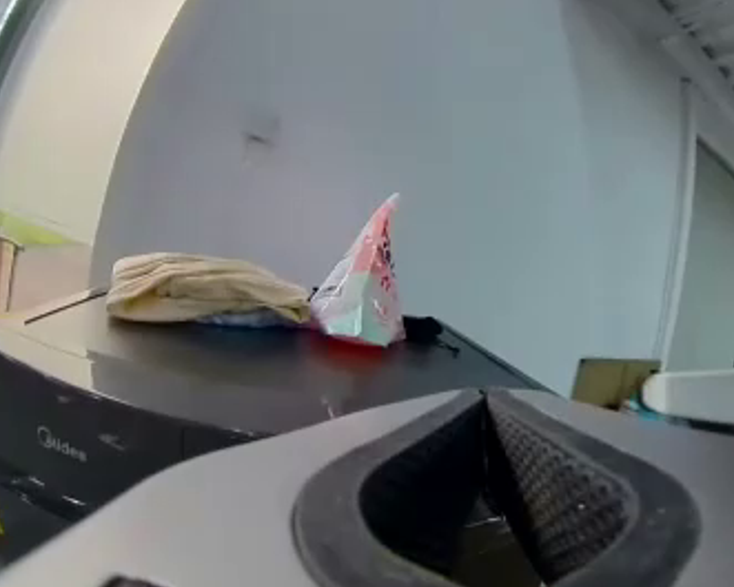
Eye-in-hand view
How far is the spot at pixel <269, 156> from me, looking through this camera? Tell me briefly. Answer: Close to 92.3cm.
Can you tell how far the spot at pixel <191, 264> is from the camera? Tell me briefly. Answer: Depth: 43.3cm.
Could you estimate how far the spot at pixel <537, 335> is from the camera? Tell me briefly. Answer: Maybe 116.9cm.
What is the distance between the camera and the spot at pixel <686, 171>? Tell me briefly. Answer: 117.9cm, roughly.
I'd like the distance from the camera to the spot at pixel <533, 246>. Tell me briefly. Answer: 110.1cm, roughly.
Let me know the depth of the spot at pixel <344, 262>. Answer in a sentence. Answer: The camera is 55.1cm from the spot at pixel <344, 262>.
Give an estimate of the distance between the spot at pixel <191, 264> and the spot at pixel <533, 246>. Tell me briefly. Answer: About 106.5cm, straight-line.
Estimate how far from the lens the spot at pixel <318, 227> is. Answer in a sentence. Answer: That's 97.8cm.
